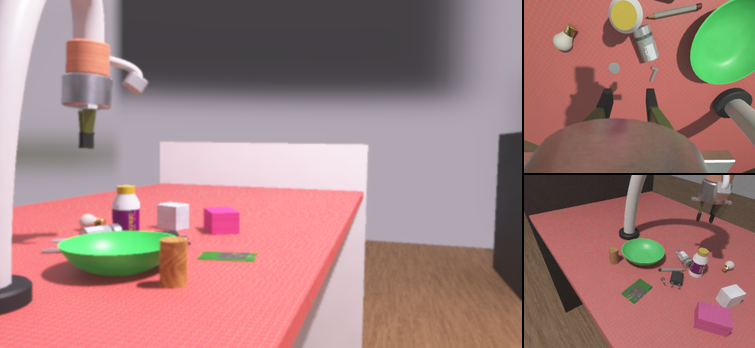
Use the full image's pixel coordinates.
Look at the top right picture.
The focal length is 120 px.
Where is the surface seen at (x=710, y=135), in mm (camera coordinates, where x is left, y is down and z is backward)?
(-234, 165, -411)

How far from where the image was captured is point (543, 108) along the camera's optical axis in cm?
33.1

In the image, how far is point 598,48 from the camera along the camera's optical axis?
0.25 meters

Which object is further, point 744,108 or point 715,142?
point 715,142

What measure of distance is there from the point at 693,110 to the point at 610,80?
0.24 meters

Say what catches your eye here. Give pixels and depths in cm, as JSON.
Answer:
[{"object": "pencil", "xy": [676, 11], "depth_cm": 21.4}, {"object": "bottle", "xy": [625, 15], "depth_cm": 14.2}, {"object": "bulb", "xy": [565, 38], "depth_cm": 21.7}, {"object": "bowl", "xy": [725, 43], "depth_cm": 25.1}, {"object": "battery", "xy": [646, 43], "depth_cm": 21.8}, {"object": "coin", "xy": [614, 68], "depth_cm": 27.4}]

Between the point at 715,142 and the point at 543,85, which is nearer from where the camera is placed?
the point at 543,85

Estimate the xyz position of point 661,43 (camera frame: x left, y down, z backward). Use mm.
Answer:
(-45, -86, -251)

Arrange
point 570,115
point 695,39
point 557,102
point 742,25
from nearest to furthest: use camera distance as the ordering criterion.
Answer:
point 695,39 → point 742,25 → point 557,102 → point 570,115

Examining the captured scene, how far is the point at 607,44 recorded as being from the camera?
249 millimetres

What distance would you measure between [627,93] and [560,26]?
19.4 cm

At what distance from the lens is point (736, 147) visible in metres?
0.45

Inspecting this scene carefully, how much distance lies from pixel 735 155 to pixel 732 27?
0.49 metres

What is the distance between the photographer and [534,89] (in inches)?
11.81

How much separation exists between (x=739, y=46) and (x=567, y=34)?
0.33 metres

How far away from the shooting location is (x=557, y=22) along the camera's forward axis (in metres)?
0.23

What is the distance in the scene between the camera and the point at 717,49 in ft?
0.84

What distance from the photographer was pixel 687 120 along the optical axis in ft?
1.22
